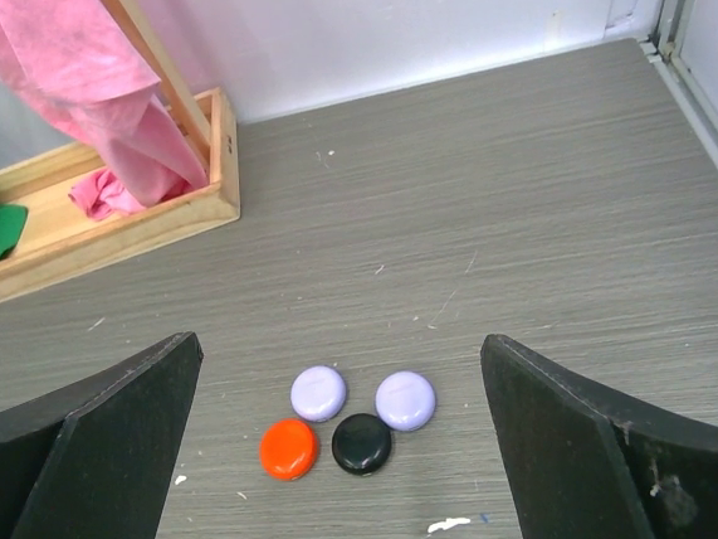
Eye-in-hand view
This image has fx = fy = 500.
1. I'm trying to tell which is farther from the camera, pixel (658, 456) or pixel (67, 116).
Pixel (67, 116)
2. Tell me how much more distant pixel (482, 151) is than pixel (711, 438). (in centimeters)
About 50.6 centimeters
3. How far into the scene is pixel (40, 168), counting from the camera (centimeters)?
About 74.2 centimeters
4. Between pixel (270, 432) and pixel (531, 171), what's closest to the camera?
Pixel (270, 432)
